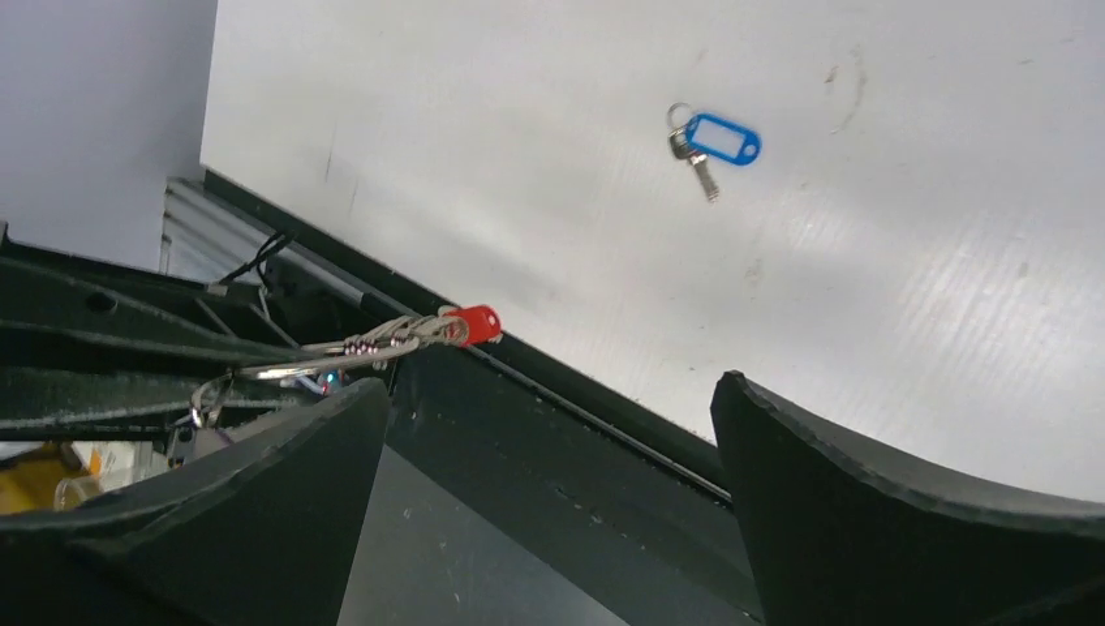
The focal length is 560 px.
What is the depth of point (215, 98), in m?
0.60
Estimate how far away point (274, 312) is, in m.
0.53
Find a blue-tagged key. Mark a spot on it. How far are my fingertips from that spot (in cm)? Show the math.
Where the fingertips would meet: pixel (548, 385), depth ~ 14.9 cm
Blue-tagged key: pixel (719, 137), depth ~ 35.1 cm
Ahead = object depth - fingertip depth = 35.1 - 14.9 = 20.2 cm
Right of the fingertips ~ 10.5 cm
Down from the fingertips ~ -13.0 cm
Straight-line distance = sqrt(ahead**2 + right**2 + down**2) = sqrt(20.2**2 + 10.5**2 + (-13.0)**2) = 26.2 cm
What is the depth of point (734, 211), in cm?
35.2
